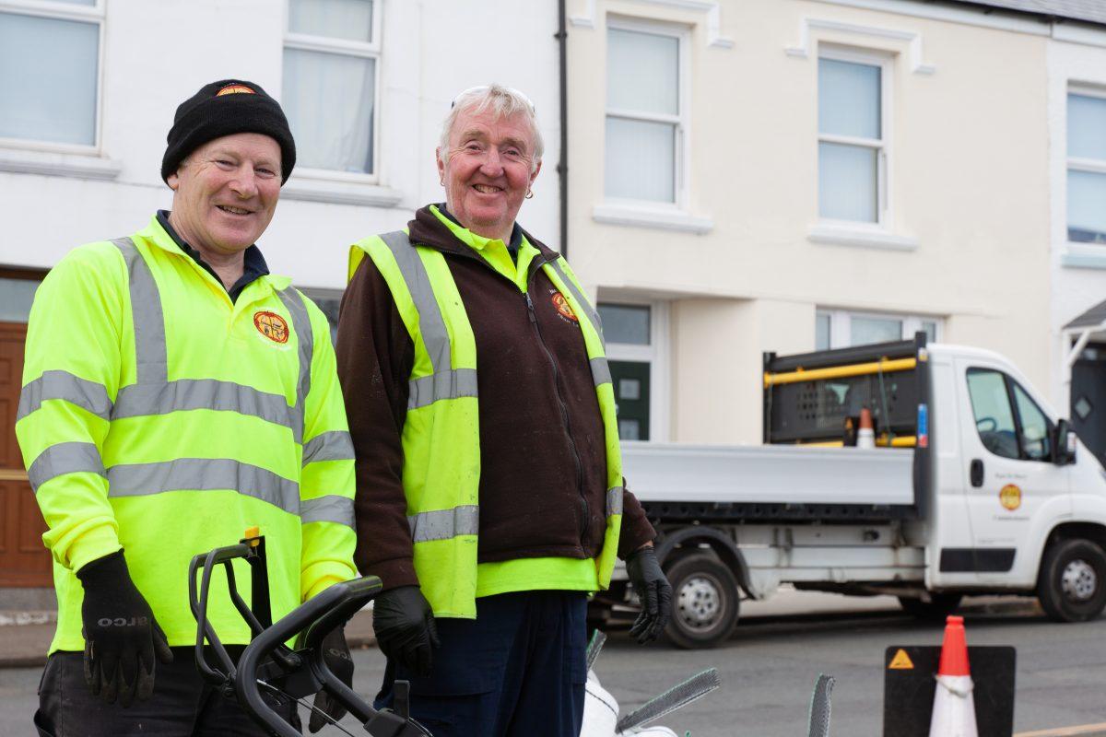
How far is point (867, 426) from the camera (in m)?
11.648
